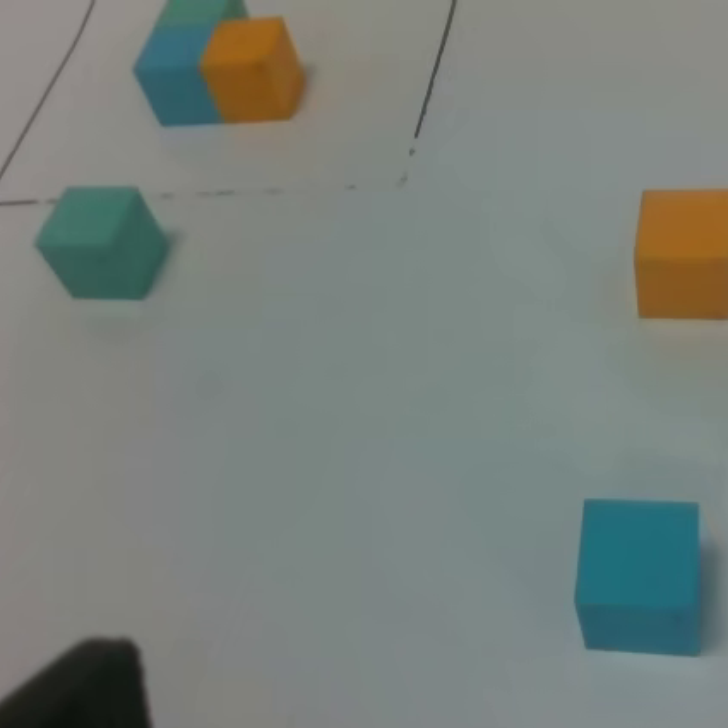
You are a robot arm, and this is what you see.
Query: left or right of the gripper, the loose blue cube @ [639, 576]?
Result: Pretty sure it's right.
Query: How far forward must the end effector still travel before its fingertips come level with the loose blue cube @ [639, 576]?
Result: It's 206 mm.
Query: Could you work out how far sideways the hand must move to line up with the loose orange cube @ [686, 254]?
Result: It's 84 mm to the right.
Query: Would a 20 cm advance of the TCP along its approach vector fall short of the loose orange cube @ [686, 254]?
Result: yes
